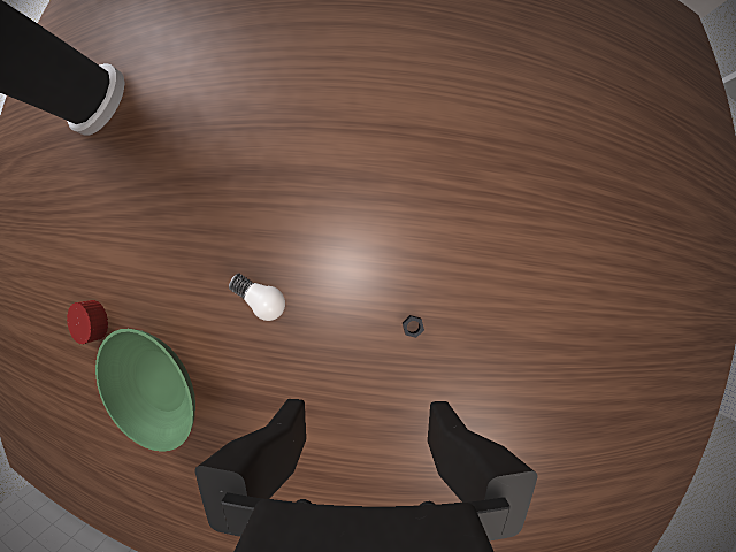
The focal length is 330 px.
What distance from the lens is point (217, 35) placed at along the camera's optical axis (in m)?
0.266

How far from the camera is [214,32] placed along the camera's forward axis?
0.872 ft

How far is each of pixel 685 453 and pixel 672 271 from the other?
0.294 m

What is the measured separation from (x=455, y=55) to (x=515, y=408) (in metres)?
0.343

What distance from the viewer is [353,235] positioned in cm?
27.2

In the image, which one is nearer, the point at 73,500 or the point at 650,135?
the point at 650,135

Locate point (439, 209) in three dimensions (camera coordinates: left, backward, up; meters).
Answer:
(-0.060, -0.270, 0.055)

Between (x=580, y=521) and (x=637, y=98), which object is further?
(x=580, y=521)

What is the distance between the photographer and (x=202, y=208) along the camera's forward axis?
10.77 inches

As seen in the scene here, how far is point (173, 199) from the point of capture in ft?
0.898

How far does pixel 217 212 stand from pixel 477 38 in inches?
12.03

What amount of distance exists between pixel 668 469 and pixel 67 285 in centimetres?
83.4

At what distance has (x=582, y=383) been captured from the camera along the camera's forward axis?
274mm

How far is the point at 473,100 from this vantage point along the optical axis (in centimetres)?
26.6

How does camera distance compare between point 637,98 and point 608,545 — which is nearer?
point 637,98

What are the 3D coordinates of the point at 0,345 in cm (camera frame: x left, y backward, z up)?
(59.3, -28.8, -11.2)

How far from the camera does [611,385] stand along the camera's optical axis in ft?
0.899

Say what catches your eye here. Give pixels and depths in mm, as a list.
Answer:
- nut [413,332]: 270 mm
- cap [87,321]: 252 mm
- bulb [259,297]: 249 mm
- bowl [145,389]: 278 mm
